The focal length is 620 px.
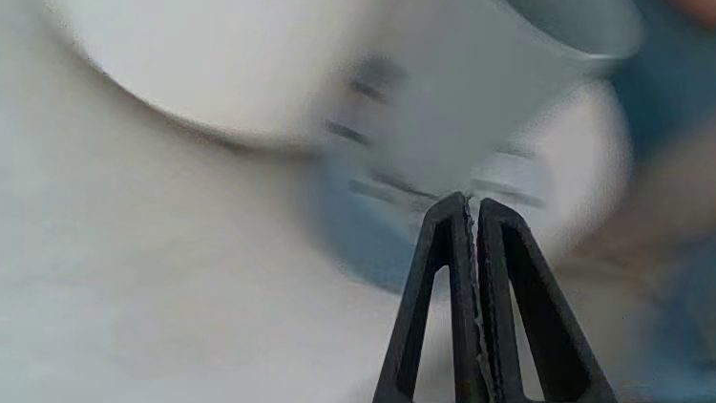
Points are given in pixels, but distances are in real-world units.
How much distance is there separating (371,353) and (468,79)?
144mm

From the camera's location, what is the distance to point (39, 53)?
1.134ft

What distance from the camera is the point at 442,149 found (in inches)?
11.19

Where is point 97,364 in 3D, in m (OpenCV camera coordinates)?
(-0.108, 0.069, 0.266)

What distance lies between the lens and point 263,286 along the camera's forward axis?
12.29 inches

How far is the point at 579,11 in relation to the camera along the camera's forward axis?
0.26 meters

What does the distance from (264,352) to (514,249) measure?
0.20 metres

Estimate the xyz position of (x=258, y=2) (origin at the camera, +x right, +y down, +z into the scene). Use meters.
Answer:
(-0.041, -0.082, 0.270)

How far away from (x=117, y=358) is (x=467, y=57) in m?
0.19

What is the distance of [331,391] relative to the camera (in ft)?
0.96

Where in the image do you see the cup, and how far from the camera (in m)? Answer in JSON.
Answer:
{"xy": [484, 62], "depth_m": 0.234}

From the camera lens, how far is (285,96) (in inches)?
12.59

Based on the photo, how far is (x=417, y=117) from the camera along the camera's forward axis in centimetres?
27.3

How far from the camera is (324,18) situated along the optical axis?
283 mm

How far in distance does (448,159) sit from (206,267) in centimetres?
12.8
